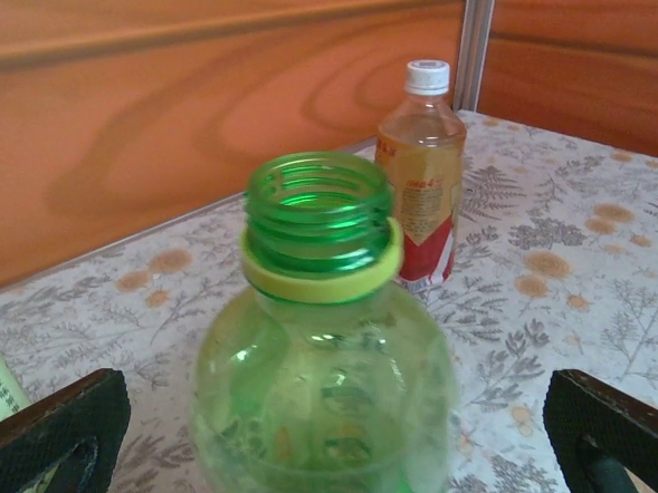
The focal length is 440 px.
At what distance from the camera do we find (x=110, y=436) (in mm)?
90

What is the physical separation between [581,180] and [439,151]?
13.72 inches

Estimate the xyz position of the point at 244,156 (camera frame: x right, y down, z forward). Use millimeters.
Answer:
(-111, -118, 570)

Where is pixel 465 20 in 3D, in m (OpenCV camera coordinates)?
(0.240, -0.398, 0.758)

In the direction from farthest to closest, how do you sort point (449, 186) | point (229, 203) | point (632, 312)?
1. point (229, 203)
2. point (632, 312)
3. point (449, 186)

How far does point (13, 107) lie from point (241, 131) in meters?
0.242

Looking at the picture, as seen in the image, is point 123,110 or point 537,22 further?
point 537,22

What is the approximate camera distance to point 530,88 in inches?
29.30

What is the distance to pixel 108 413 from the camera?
0.292ft

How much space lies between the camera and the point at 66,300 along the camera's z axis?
0.381 meters

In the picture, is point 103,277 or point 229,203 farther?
point 229,203

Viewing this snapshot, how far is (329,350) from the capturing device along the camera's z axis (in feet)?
0.236

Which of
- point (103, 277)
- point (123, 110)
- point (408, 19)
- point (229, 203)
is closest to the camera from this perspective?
point (103, 277)

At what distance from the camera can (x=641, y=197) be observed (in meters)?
0.511

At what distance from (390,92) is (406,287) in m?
0.454

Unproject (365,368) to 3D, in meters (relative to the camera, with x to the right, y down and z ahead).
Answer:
(0.006, 0.021, 0.076)

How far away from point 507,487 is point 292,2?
1.772 feet

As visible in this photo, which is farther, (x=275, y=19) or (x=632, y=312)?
(x=275, y=19)

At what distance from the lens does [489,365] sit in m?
0.315

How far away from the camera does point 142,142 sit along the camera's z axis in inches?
18.58

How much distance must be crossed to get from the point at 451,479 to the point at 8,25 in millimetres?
474

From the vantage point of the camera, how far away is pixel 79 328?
352 mm
